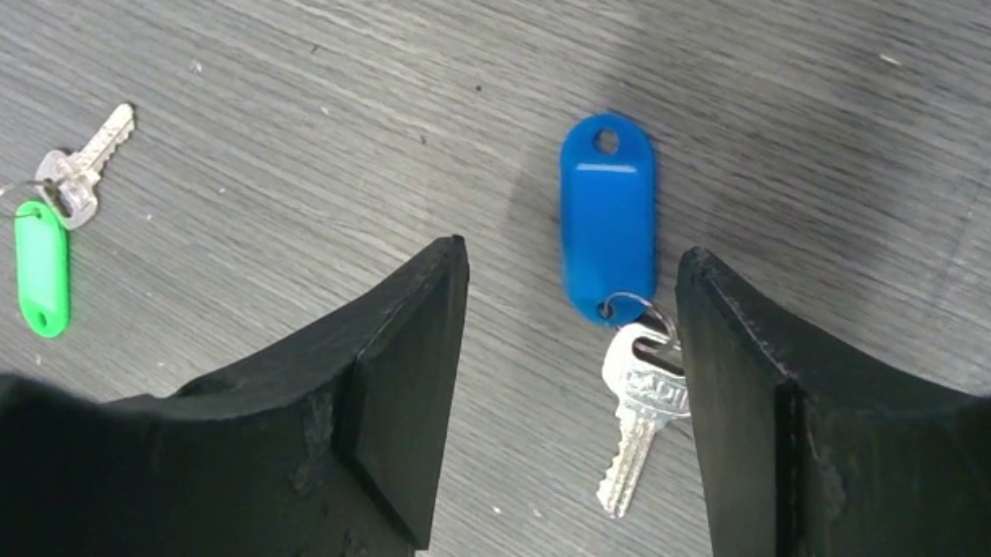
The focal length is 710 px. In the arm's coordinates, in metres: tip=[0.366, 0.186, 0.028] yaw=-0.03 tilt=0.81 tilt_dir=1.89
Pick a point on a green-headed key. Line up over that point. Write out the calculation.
Green-headed key: at (38, 231)
Spot straight below the gripper: (585, 249)
Gap right in the image ≈ -0.193 m
Gap up in the image ≈ -0.011 m (measured in the arm's xy plane; from this camera angle, the point appears above the landing spot)
Image right, in the arm's axes = (cos(yaw), sin(yaw)) = (cos(-0.03), sin(-0.03)) = (1.000, -0.030)
Image up, in the arm's axes = (-sin(yaw), cos(yaw)) = (0.030, 1.000)
Move = gap right × image right + gap up × image up = -0.193 × (1.000, -0.030) + (-0.011) × (0.030, 1.000) = (-0.193, -0.005) m
Target = tip + move = (0.366, 0.186) + (-0.193, -0.005) = (0.173, 0.181) m
Length of the move = √((-0.193)² + (-0.005)²) = 0.193 m
Lined up to begin with (within 0.02 m)? 0.193 ≥ 0.02, so no
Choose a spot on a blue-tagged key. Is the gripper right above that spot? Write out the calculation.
Blue-tagged key: at (608, 168)
Spot straight below the gripper: (585, 249)
Gap right in the image ≈ 0.006 m
Gap up in the image ≈ 0.019 m
Image right, in the arm's axes = (cos(yaw), sin(yaw)) = (cos(-0.03), sin(-0.03)) = (1.000, -0.030)
Image up, in the arm's axes = (-sin(yaw), cos(yaw)) = (0.030, 1.000)
Move = gap right × image right + gap up × image up = 0.006 × (1.000, -0.030) + 0.019 × (0.030, 1.000) = (0.007, 0.019) m
Target = tip + move = (0.366, 0.186) + (0.007, 0.019) = (0.373, 0.205) m
Length of the move = √(0.007² + 0.019²) = 0.02025 m
Lined up (within 0.02 m)? 0.02025 ≥ 0.02, so no
